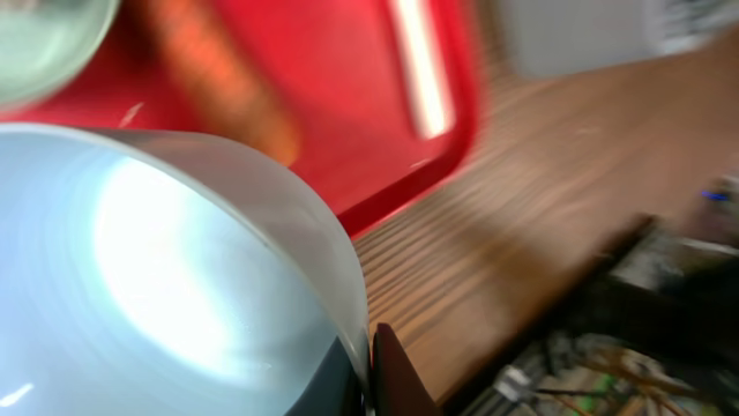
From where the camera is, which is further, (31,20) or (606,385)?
(606,385)

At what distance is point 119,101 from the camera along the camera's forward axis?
0.174m

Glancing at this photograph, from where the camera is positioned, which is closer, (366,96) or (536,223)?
(366,96)

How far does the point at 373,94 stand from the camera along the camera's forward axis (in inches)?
9.48

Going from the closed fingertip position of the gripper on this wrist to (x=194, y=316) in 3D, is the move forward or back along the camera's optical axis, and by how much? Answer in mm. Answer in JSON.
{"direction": "forward", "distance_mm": 40}

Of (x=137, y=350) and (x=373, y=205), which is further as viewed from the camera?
(x=373, y=205)

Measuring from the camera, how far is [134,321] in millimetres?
133

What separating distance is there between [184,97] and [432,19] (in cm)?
16.6

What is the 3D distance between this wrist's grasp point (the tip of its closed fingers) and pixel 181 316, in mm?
78

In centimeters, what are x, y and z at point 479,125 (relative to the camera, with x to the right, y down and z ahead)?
(8.1, -6.2, 27.5)

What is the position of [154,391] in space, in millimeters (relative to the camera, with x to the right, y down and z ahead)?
(-74, 62, 127)

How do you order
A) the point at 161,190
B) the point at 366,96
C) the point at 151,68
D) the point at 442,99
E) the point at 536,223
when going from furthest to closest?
the point at 536,223 → the point at 442,99 → the point at 366,96 → the point at 151,68 → the point at 161,190

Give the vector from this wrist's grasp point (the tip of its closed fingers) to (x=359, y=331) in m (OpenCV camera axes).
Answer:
(-0.001, -0.008, -0.016)

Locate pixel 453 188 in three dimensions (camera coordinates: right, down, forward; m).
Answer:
(0.066, -0.016, 0.296)

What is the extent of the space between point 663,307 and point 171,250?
43.9cm

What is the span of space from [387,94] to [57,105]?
0.173m

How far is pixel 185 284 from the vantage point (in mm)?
130

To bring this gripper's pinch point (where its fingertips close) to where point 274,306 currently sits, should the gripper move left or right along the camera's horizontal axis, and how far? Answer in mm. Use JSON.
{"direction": "left", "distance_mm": 31}

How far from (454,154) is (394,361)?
22.7cm

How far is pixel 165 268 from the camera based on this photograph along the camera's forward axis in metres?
0.127

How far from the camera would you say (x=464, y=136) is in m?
0.279

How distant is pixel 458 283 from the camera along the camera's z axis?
1.055ft

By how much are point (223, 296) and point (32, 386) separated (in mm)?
58

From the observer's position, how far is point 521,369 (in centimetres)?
37.3

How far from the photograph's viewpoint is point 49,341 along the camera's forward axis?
115mm

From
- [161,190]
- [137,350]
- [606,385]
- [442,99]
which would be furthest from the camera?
[606,385]

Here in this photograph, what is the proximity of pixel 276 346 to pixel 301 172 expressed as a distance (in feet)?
0.390
